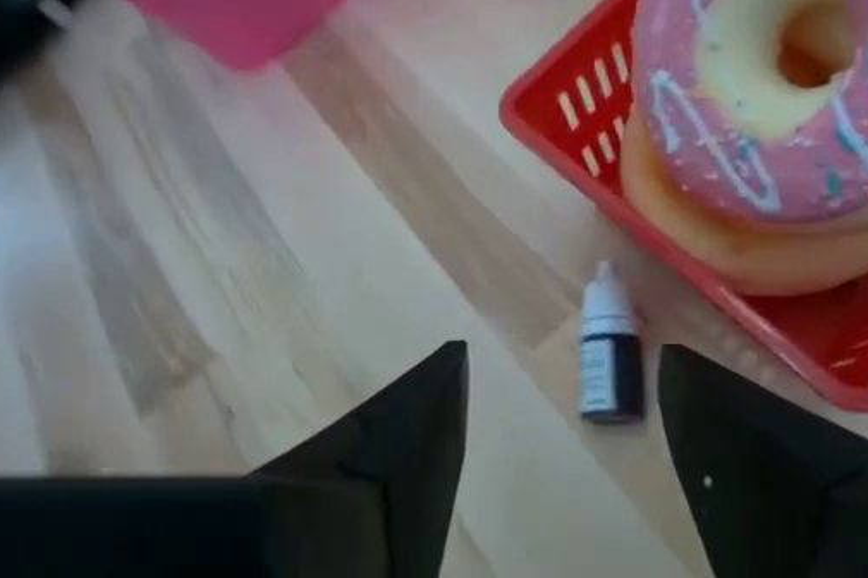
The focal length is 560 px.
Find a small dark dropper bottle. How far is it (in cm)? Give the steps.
Pixel: (611, 367)
Edges: (578, 343), (640, 343)
Span in pixels = 640 - 578 = 62 px
Actual span: about 1.8 cm
Distance = focal length * actual span / span in pixels = 560 * 1.8 / 62 = 16.3 cm
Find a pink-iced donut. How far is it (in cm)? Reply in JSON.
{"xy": [815, 105], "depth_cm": 11.2}
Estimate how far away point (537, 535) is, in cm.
16.5
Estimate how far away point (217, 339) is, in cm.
22.7
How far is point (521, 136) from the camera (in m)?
0.14
